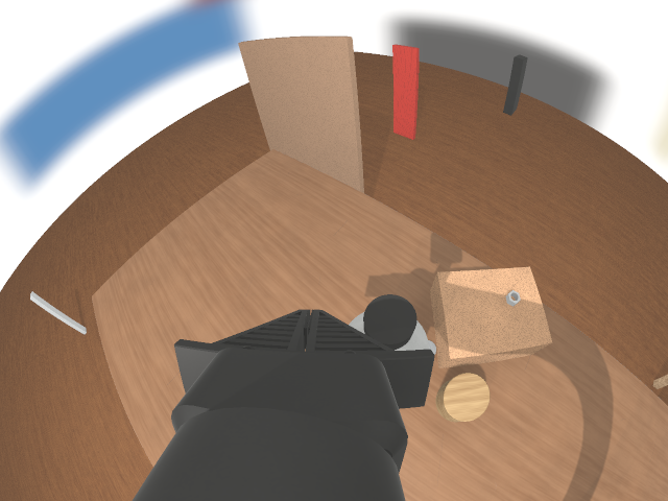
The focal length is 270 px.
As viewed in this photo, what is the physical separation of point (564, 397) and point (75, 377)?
8.220 ft

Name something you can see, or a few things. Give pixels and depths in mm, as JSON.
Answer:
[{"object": "cylinder", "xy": [462, 398], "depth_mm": 239}, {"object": "box", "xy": [486, 316], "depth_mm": 274}, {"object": "nut", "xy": [515, 295], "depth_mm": 279}]

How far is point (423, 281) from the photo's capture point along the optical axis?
374mm

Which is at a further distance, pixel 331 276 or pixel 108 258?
pixel 108 258

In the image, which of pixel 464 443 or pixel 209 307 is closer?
pixel 464 443

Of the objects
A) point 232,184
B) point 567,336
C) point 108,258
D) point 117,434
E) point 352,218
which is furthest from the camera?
point 108,258

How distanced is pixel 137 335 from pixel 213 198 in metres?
0.328

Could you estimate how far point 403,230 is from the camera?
0.433 metres

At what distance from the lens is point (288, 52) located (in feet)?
3.297

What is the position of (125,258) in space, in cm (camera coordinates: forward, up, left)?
(177.6, -6.5, 173.0)

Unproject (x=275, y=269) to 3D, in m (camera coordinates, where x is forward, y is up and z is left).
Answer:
(0.417, -0.030, 0.093)

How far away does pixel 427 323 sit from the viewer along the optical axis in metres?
0.336

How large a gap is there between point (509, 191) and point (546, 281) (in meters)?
0.775

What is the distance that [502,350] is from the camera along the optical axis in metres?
0.247

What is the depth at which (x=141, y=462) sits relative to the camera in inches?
34.31

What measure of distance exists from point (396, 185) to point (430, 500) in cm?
183.8

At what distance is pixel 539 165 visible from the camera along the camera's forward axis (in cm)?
186.2

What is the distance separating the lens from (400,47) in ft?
5.231
